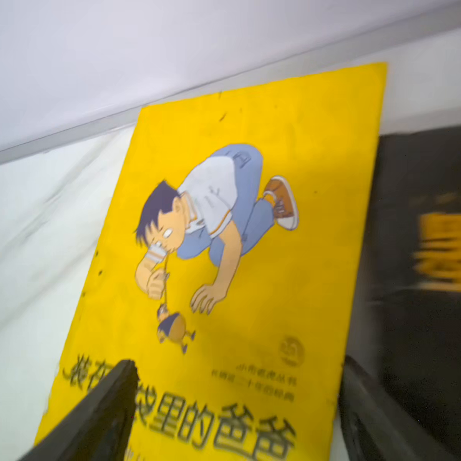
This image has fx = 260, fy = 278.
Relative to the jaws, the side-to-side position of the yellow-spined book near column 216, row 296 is 0.2 in left.
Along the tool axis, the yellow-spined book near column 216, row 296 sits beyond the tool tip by 1.1 in.
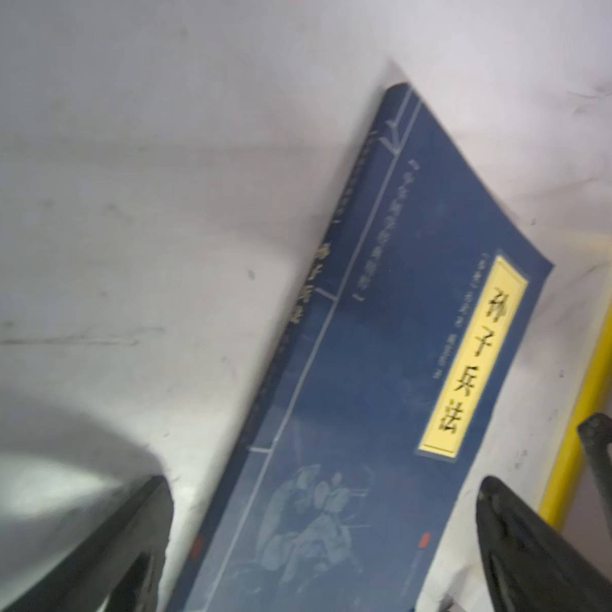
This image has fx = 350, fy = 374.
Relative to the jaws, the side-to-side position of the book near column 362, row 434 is 0.6 in right.
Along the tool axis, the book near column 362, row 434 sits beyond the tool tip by 1.4 in.
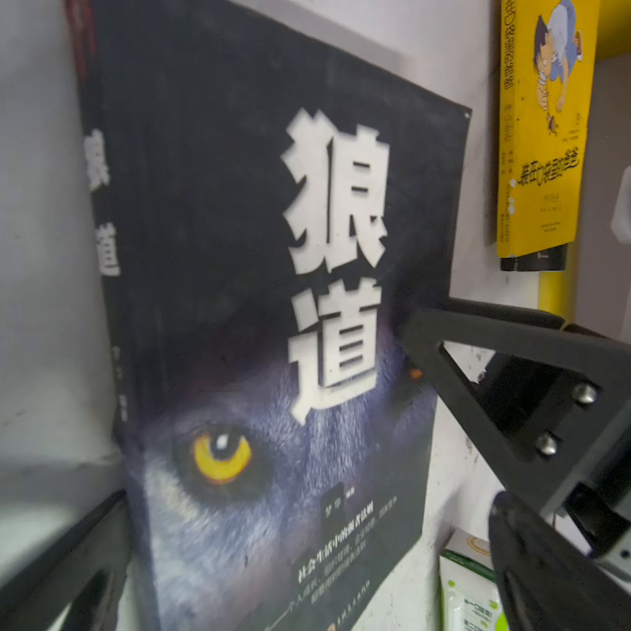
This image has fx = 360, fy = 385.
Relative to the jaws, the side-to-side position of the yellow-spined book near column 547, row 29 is 7.1 in right.
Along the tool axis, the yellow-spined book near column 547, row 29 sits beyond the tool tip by 10.6 in.
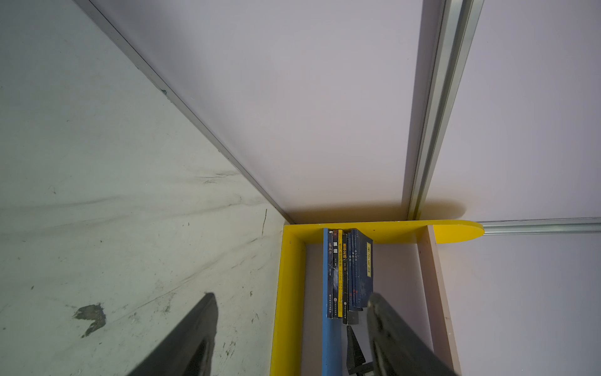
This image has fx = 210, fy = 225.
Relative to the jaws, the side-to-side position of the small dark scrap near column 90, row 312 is 8.2 in left.
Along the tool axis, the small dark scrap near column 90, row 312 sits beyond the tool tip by 3.2 in.
